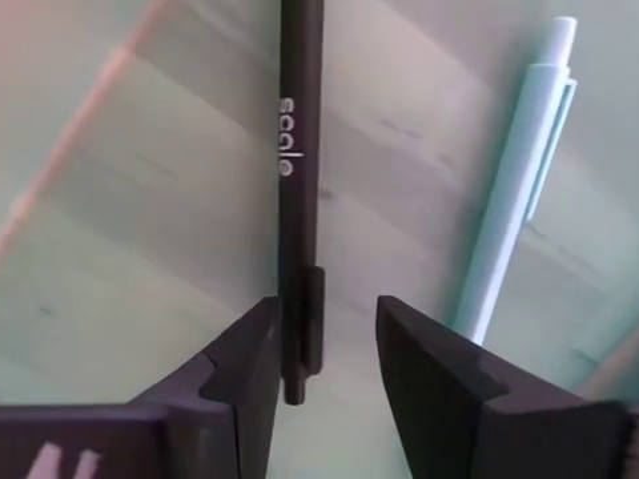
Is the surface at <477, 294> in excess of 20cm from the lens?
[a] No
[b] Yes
a

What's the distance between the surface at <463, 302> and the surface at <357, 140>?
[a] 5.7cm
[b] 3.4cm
a

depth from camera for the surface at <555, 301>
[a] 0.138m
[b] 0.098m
a

